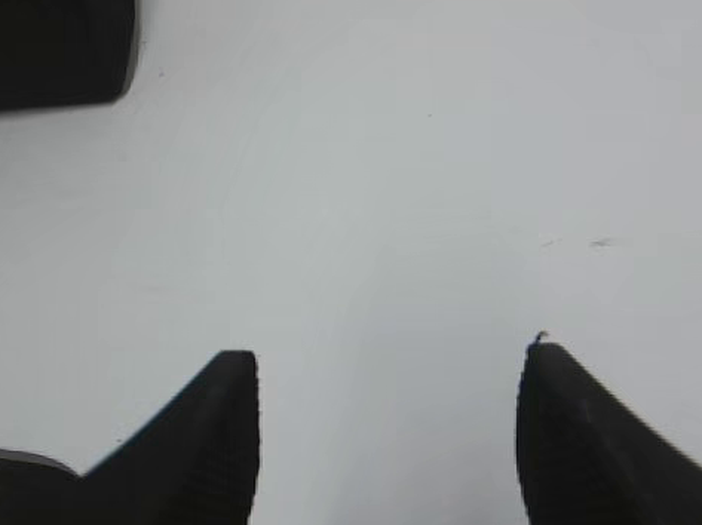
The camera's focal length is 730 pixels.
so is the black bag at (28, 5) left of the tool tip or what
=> Yep.
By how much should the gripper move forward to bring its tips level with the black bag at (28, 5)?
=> Approx. 30.0 centimetres.
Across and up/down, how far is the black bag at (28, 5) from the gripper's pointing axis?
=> 18.0 centimetres left / 3.4 centimetres up.
